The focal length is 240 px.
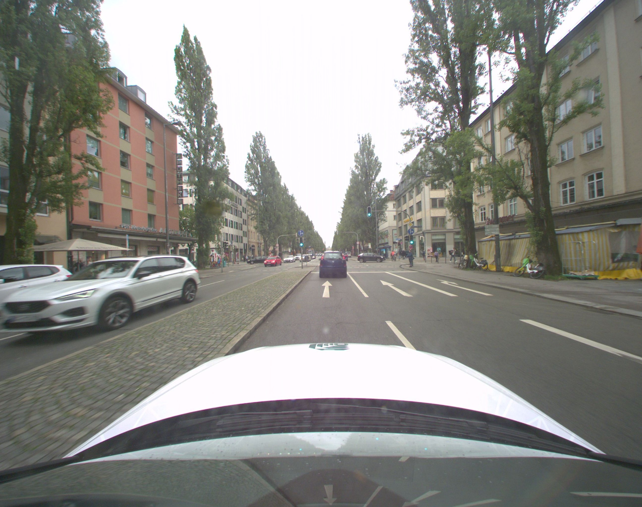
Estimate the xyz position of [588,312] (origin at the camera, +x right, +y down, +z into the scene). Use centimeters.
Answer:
(628, 143, 573)

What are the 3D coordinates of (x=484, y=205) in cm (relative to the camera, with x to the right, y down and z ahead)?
(1788, -519, 2704)

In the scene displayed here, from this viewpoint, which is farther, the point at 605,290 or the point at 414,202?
the point at 414,202

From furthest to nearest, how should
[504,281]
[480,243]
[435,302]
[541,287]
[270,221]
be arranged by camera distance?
[270,221], [480,243], [504,281], [541,287], [435,302]

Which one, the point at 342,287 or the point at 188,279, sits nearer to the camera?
the point at 188,279

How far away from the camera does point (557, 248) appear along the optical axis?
37.5ft

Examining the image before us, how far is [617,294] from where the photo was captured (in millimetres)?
7194

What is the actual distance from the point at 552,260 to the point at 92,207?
34103 millimetres

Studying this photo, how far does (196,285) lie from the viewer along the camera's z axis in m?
8.65

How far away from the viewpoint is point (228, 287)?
11.8m

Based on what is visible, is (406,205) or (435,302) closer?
(435,302)

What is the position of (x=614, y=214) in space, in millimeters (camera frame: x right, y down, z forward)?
(17567, -2250, 14601)

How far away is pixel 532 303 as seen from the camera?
6.81 meters

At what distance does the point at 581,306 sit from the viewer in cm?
650

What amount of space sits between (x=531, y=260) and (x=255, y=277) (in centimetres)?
1597

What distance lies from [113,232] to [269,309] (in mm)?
23574

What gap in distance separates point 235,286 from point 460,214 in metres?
17.0

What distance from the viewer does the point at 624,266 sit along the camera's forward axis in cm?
1029

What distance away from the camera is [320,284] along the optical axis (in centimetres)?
1136

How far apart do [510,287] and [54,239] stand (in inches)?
1160

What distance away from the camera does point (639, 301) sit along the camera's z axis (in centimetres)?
630

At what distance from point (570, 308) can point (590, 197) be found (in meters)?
16.4

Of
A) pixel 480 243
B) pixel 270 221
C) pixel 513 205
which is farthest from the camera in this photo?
pixel 270 221
